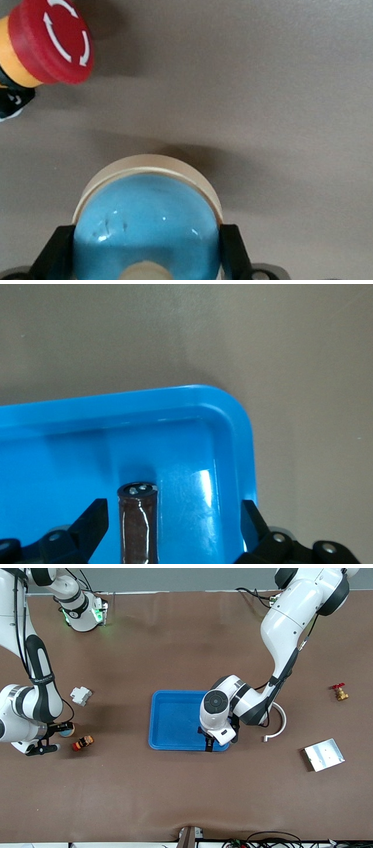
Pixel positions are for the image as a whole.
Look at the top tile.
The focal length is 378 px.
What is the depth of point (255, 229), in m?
0.187
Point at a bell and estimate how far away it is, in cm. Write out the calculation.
Position in the image: (148, 235)
Edge pixels: (73, 241), (219, 241)
Span in pixels = 219 − 73 = 146 px
Real span ≈ 5.5 cm
Depth = focal length × real span ÷ span in pixels = 378 × 5.5 ÷ 146 = 14.2 cm
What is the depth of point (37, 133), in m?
0.180
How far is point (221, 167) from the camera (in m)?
0.176
